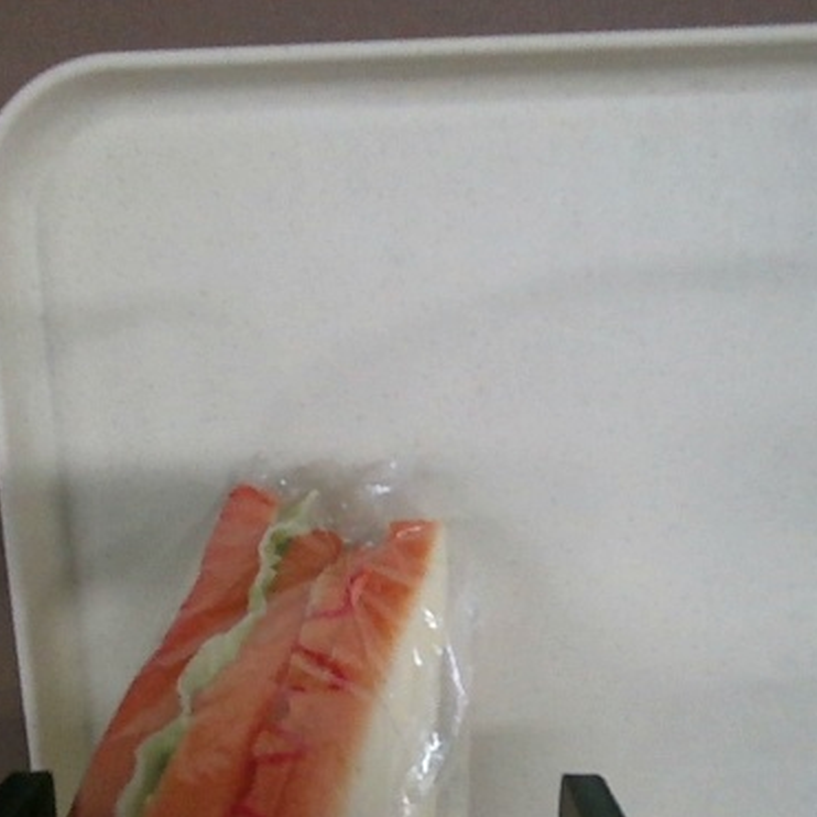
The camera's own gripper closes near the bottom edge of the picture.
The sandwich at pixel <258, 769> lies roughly 3 cm from the fingertips.
